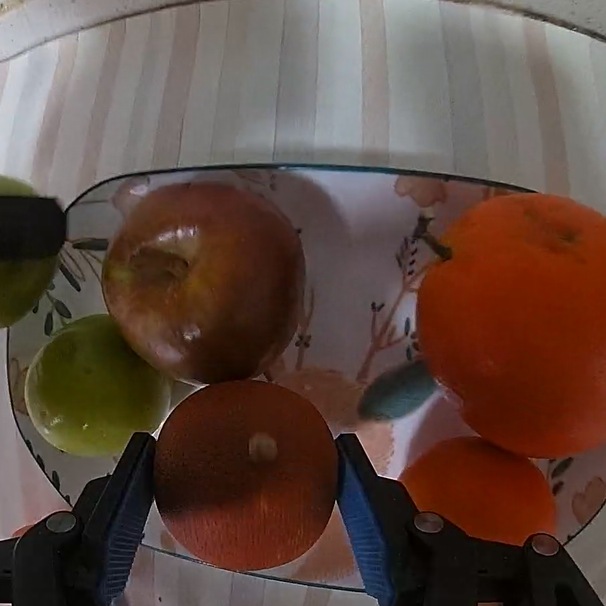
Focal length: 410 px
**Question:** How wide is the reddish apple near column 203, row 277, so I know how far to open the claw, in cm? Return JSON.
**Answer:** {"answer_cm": 5.7}

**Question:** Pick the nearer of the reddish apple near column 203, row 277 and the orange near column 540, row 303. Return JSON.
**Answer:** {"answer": "orange"}

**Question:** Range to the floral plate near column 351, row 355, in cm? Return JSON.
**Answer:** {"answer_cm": 15.2}

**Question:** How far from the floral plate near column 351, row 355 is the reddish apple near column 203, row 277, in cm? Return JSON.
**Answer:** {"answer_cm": 7.6}

